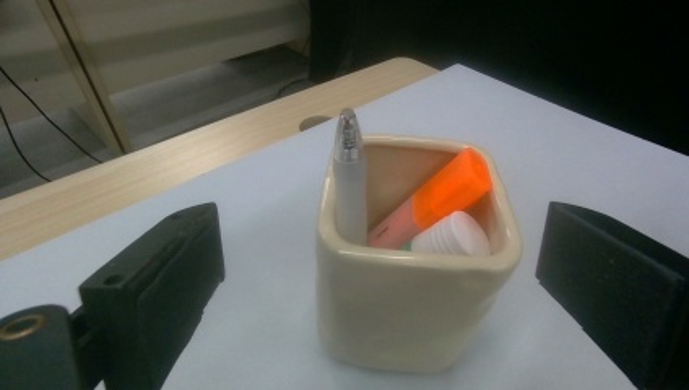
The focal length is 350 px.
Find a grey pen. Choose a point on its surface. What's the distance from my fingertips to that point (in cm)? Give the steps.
Where the fingertips would meet: pixel (374, 218), depth: about 11.4 cm
Grey pen: pixel (348, 153), depth: about 11.0 cm
Ahead = object depth - fingertip depth = 11.0 - 11.4 = -0.4 cm
Right of the fingertips: about -0.8 cm
Down from the fingertips: about -2.0 cm
Total distance = sqrt(ahead^2 + right^2 + down^2) = sqrt((-0.4)^2 + (-0.8)^2 + (-2.0)^2) = 2.2 cm
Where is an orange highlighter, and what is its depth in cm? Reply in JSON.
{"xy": [457, 186], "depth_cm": 16.0}
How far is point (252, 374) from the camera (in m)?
0.197
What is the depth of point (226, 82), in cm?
181.7
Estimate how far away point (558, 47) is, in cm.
90.3
